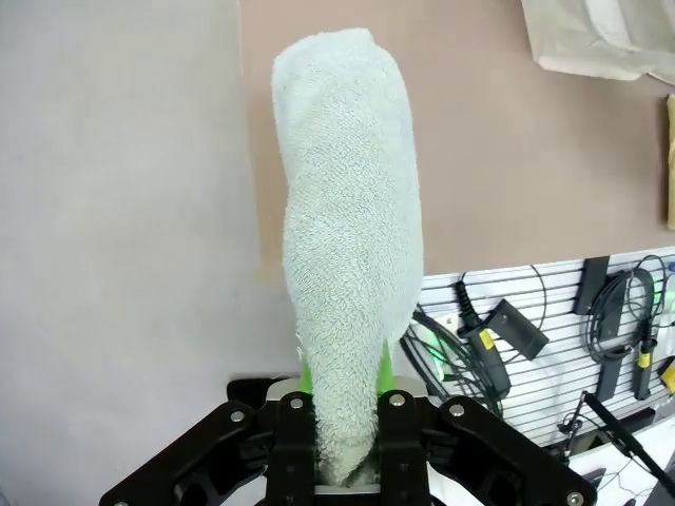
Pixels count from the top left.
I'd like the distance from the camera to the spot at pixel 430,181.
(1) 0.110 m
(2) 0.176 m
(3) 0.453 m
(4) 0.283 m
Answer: (3) 0.453 m
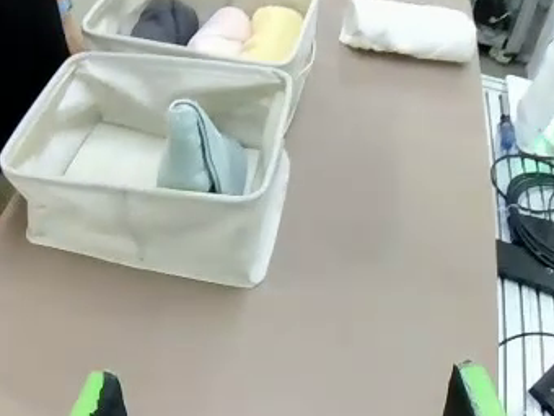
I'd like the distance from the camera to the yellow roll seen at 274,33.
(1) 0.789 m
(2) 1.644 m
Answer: (1) 0.789 m
